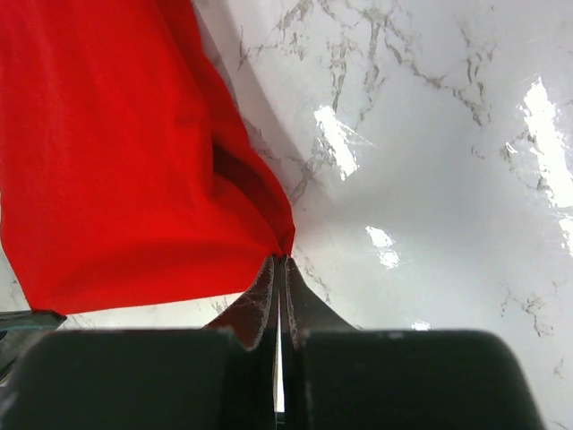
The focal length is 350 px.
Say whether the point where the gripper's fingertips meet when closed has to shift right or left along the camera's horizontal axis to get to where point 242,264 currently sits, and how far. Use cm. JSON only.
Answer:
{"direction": "left", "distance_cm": 2.0}

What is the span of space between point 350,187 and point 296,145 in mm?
30

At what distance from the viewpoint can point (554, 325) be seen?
0.449 feet

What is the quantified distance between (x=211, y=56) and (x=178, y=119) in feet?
0.10

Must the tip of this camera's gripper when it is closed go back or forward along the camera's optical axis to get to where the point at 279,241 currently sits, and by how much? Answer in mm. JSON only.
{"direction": "forward", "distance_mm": 19}

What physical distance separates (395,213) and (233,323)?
3.68 inches

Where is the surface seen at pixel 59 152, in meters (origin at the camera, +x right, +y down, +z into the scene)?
(-0.135, -0.038, 0.208)

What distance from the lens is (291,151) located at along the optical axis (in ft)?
0.52

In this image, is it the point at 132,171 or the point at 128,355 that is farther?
the point at 132,171

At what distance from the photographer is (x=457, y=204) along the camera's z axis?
13.5 centimetres

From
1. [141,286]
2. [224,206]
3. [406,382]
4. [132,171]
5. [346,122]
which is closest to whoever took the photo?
[406,382]

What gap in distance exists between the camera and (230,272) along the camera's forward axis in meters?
0.18

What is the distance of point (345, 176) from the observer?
0.15 meters

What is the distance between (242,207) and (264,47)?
69mm

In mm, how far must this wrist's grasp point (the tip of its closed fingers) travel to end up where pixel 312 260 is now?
34

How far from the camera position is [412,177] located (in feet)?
0.45

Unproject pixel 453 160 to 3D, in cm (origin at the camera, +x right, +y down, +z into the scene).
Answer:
(6.2, -2.0, 12.9)

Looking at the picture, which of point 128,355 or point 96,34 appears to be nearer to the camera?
point 128,355

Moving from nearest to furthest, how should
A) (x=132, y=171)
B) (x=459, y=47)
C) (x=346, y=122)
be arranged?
(x=459, y=47) → (x=346, y=122) → (x=132, y=171)

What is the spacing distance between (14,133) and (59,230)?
0.07 meters

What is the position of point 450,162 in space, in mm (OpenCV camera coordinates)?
(62, -20, 129)

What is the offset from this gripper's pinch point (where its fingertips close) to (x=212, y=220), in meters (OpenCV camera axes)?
(-0.033, -0.018, 0.020)

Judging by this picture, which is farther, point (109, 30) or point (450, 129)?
point (109, 30)

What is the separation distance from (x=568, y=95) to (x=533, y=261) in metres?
0.06

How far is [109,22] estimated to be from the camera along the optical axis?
15.6cm

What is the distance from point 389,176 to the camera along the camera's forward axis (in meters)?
0.14

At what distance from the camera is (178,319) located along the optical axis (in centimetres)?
26.0
